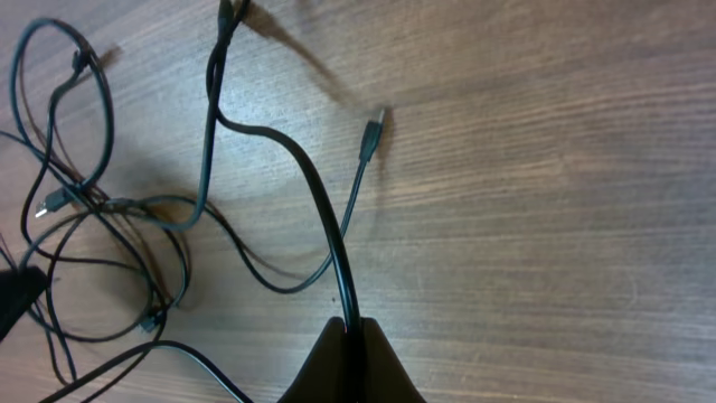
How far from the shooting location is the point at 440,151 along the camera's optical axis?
0.608ft

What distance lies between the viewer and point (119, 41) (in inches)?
9.59

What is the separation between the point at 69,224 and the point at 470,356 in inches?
13.43

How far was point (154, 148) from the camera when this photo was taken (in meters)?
0.256

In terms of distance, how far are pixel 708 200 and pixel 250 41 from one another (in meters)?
0.235

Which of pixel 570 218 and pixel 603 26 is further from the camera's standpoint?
pixel 570 218

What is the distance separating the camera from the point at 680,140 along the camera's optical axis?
0.488 feet

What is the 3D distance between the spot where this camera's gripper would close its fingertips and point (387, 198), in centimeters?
11.5

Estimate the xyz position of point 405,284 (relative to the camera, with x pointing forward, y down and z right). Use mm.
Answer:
(212, 49, 30)

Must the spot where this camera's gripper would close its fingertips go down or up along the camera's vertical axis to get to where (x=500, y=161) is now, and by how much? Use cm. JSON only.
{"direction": "up", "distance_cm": 5.4}

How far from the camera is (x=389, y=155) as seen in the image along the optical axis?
0.195 m

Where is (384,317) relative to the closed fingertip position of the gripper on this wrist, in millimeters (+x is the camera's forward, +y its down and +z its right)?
(128, 37, 19)

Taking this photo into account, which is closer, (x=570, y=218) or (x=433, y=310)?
(x=570, y=218)

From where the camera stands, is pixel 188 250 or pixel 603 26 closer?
pixel 603 26

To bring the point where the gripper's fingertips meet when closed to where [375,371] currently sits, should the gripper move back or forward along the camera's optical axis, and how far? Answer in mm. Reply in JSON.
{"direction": "back", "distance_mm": 30}

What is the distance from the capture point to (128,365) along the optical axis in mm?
338

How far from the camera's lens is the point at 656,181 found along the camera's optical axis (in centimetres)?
15.5

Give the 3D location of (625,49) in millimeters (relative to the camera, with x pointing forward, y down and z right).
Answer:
(148, -62, 112)

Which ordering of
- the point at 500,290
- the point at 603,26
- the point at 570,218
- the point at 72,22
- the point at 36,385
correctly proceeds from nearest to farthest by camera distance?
1. the point at 603,26
2. the point at 570,218
3. the point at 500,290
4. the point at 72,22
5. the point at 36,385

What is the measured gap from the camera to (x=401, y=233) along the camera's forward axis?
0.672 feet

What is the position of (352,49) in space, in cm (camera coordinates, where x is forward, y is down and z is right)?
(18.8, -7.8, -0.1)

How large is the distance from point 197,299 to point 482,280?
0.212 m

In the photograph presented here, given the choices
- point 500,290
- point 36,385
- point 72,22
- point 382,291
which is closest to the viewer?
point 500,290

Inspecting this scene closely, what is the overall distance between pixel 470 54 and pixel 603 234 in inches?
4.12

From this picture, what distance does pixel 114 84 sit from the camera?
0.836 feet

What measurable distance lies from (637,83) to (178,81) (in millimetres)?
248

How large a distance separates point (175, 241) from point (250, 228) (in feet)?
0.236
